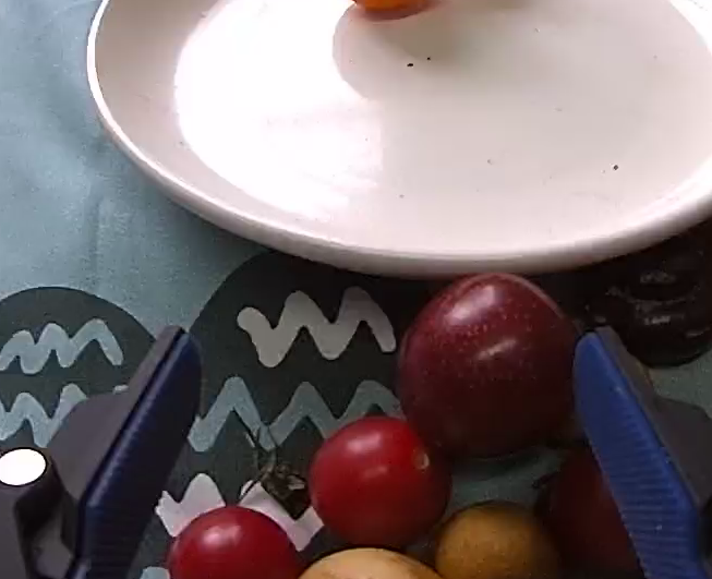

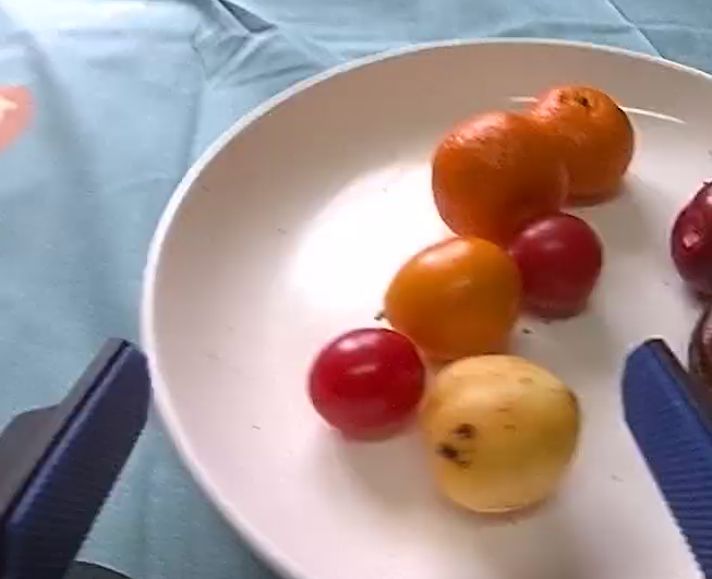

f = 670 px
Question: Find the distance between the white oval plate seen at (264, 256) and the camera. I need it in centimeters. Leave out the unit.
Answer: 23

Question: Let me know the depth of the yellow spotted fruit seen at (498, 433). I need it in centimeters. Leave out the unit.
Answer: 15

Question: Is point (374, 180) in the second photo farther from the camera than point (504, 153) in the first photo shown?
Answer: yes

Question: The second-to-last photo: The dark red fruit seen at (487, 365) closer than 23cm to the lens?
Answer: yes

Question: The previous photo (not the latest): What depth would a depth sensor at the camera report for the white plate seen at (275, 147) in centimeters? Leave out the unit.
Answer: 21

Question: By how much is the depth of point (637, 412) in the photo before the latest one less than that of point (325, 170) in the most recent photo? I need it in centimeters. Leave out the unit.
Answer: 16

